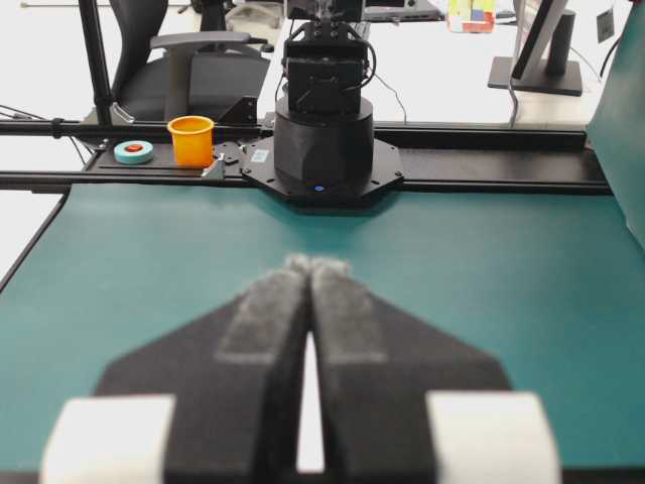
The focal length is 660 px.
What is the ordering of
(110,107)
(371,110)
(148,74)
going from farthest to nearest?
1. (148,74)
2. (110,107)
3. (371,110)

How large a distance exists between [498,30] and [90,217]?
1.233 m

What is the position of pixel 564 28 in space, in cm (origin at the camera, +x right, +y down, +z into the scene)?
(49.2, -44.5, 130.6)

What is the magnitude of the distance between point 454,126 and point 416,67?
41.1 cm

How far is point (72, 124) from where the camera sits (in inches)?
37.89

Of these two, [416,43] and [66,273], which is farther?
[416,43]

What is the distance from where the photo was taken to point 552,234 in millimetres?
754

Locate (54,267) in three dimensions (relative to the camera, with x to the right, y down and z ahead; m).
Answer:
(-0.269, 0.017, 0.667)

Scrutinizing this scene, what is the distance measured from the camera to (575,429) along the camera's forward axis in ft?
1.649

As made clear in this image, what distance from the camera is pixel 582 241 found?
2.434 ft

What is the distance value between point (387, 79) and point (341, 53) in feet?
1.884

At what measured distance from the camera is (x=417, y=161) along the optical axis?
90.8cm

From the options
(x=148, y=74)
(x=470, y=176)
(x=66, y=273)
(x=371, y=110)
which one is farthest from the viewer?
(x=148, y=74)

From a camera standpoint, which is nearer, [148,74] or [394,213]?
[394,213]

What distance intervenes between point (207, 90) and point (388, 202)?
0.944 m

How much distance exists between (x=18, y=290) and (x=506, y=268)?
492 millimetres

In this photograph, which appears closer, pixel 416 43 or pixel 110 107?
pixel 110 107

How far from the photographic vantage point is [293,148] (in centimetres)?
76.6

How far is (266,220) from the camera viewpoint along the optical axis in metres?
0.762

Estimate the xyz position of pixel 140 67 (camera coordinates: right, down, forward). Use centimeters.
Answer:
(-45.3, -46.9, 166.7)

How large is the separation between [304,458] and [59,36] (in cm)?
284.5

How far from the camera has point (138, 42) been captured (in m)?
1.620

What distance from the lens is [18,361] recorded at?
1.801 feet
